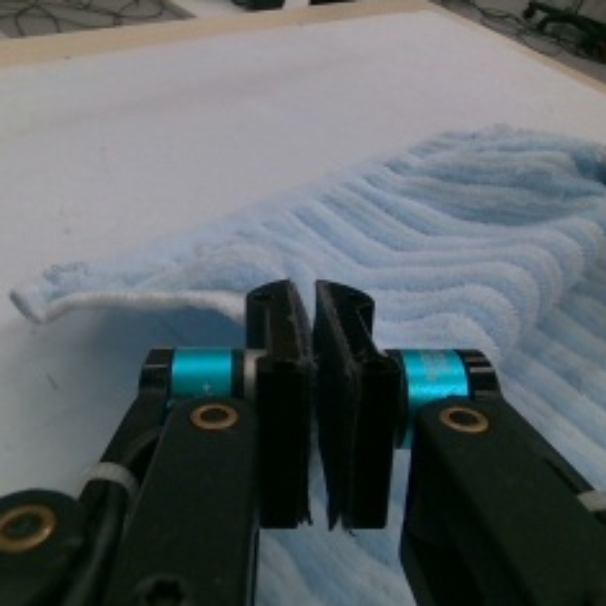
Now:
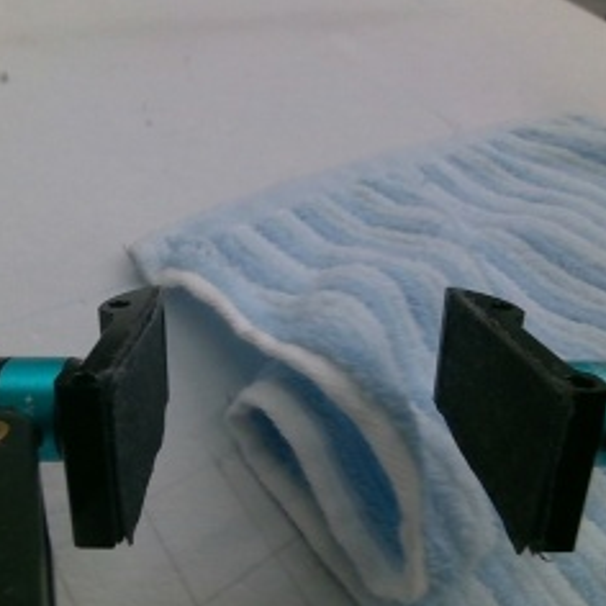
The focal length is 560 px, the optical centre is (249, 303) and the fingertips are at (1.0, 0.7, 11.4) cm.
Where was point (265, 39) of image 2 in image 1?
[180, 114]
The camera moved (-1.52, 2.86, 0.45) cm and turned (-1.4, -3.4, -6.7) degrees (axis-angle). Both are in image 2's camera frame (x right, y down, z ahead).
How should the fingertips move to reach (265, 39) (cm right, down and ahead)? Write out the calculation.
Match in image 1: (180, 114)
Lens distortion: small
Without the rotation = (180, 114) rotated by (1.4, 3.4, 6.7) degrees = (236, 95)
Disparity in y = 95 − 39 = 56 px
Pixels from centre = 95 − 303 = -208 px
Depth = (focal length × move down − pixels from centre × move ahead) / disparity = (560 × 2.86 − (-208) × 0.45) / 56 = (1601.6 − (-93.6)) / 56 = 1695.2 / 56 = 30.3 cm
Right of the camera = (x − centre x) × depth / focal length = (265 − 249) × 30.3 / 560 = 0.9 cm
Down from the camera = (y − centre y) × depth / focal length = (39 − 303) × 30.3 / 560 = -14.3 cm
Offset = (right, down, depth) − fingertips = (0.9, -14.3, 30.3) − (1.0, 0.7, 11.4) = (-0.1, -15.0, 18.9) cm
Between the fingers? no
